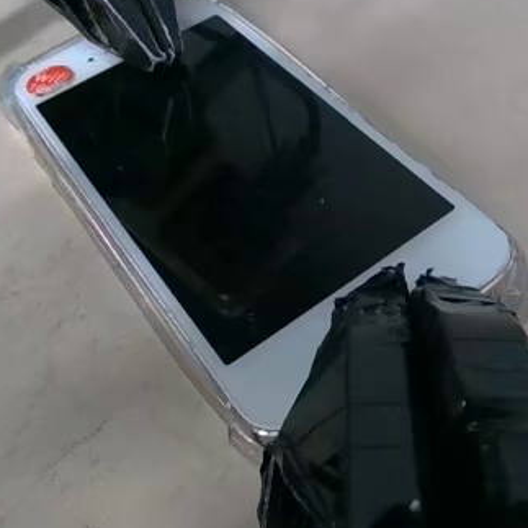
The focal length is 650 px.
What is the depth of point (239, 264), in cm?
11.7
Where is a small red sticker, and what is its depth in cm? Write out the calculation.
Pixel: (56, 77)
Edge pixels: (28, 89), (70, 70)
Apparent size = √((70 - 28)² + (89 - 70)²) = 46 px
Real size ≈ 1.0 cm
Depth = focal length × real size / apparent size = 650 × 1.0 / 46 = 14.1 cm
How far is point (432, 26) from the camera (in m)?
0.150
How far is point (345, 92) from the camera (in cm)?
14.0
